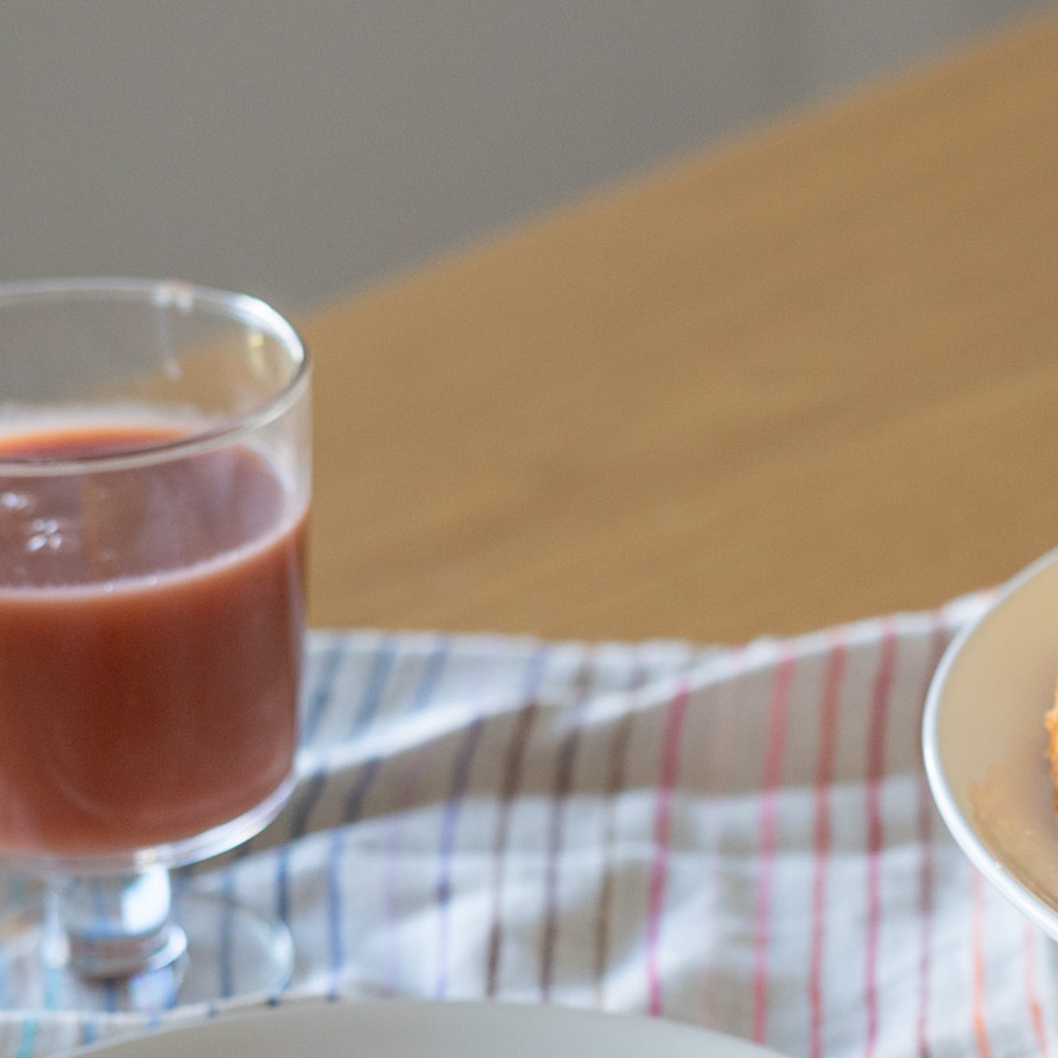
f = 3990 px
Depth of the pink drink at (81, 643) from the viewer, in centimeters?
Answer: Around 66.0 centimeters.
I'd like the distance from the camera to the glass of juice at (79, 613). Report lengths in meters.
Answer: Around 0.657 meters.
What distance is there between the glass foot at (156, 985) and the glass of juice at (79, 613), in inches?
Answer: Around 3.0 inches.
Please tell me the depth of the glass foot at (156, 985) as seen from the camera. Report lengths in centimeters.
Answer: Around 70.0 centimeters.
